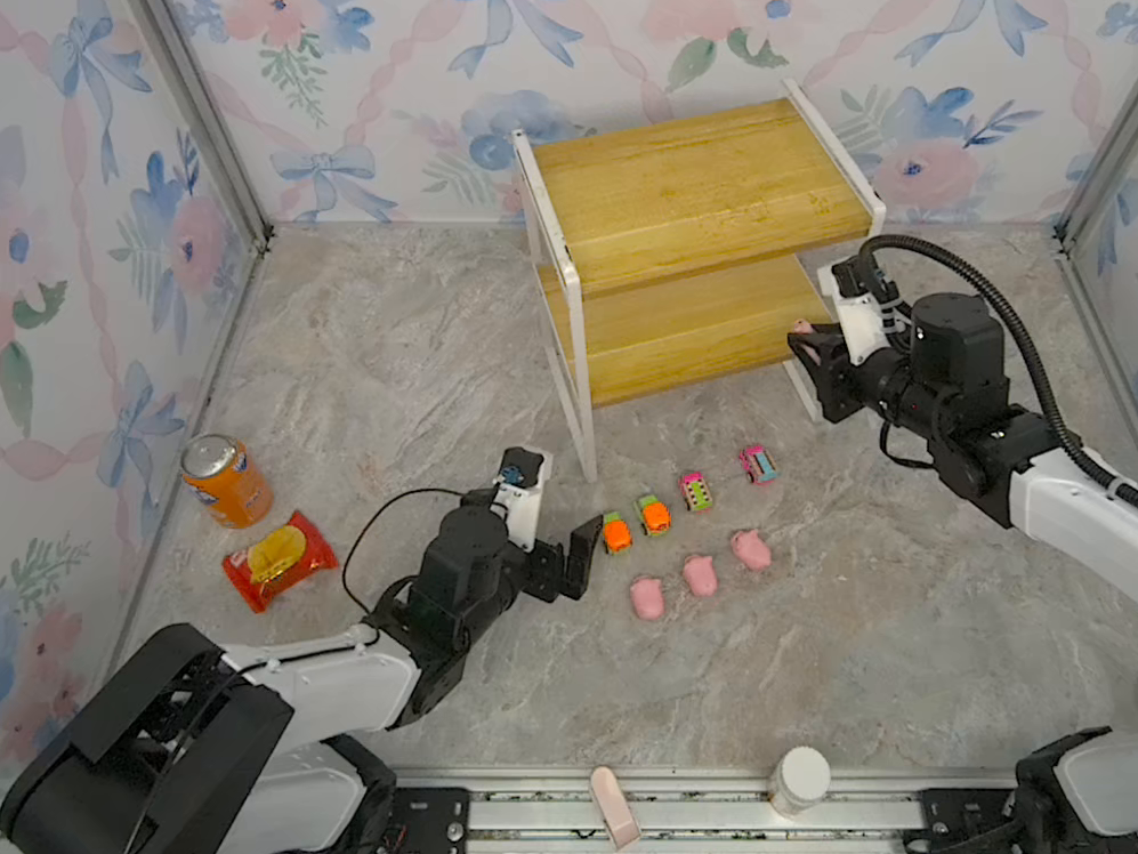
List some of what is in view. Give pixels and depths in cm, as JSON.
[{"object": "white bottle cap", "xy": [802, 779], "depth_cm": 71.6}]
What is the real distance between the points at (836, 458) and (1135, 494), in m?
0.47
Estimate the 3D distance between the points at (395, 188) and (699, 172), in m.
0.56
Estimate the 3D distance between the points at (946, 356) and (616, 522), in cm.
41.1
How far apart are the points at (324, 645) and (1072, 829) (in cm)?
57.5
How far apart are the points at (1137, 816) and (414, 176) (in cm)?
103.5
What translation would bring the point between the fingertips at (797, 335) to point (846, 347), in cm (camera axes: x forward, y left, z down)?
-10.3, -2.1, 0.9
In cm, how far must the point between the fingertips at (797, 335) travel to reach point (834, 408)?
11.0
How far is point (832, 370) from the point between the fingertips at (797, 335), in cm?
11.3
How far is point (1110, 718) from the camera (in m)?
0.82
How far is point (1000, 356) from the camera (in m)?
0.65
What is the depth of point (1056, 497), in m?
0.57
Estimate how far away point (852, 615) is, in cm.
88.1
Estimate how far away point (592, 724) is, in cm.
81.8
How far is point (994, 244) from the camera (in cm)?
120.8
